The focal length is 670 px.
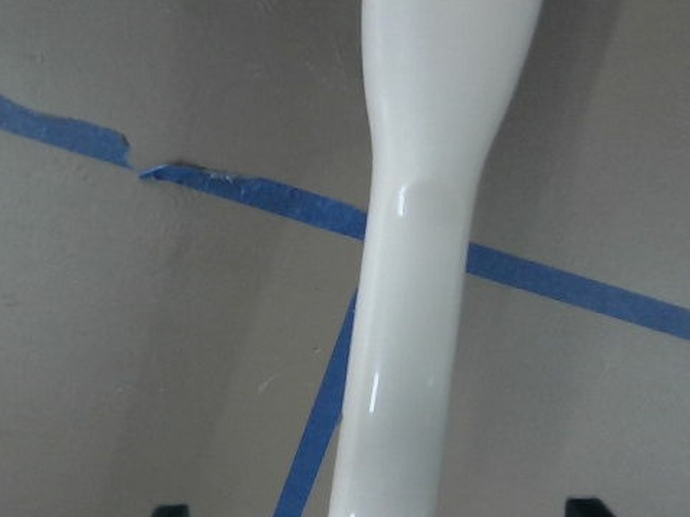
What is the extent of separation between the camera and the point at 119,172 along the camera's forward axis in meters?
0.200

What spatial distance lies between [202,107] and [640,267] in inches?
5.60

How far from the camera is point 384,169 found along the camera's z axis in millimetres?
145

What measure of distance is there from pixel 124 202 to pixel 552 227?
0.429 ft

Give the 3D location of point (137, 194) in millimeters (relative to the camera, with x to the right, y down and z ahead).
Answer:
(-63, -19, 202)

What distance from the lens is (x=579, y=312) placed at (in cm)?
21.6

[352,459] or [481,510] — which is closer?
[352,459]

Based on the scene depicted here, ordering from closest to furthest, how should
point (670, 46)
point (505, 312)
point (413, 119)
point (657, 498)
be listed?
point (413, 119), point (670, 46), point (505, 312), point (657, 498)

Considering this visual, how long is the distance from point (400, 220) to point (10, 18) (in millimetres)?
128

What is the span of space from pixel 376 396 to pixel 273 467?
0.103m

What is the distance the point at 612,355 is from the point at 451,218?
10.5cm

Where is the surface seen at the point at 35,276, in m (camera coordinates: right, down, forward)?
(-0.099, 0.006, 0.210)

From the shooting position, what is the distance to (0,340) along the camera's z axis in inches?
8.52

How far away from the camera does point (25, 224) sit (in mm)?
204

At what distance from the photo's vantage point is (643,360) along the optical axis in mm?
222

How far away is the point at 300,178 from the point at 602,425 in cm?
13.2

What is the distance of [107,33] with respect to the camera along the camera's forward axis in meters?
0.188

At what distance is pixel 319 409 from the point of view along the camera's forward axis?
226 millimetres

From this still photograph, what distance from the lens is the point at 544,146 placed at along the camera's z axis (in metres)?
0.200

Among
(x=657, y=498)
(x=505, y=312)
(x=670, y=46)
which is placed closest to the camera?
(x=670, y=46)

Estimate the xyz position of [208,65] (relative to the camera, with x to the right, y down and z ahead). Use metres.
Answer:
(-0.039, -0.055, 0.191)

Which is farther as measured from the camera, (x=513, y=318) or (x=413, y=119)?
(x=513, y=318)

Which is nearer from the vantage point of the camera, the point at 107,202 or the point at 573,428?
the point at 107,202
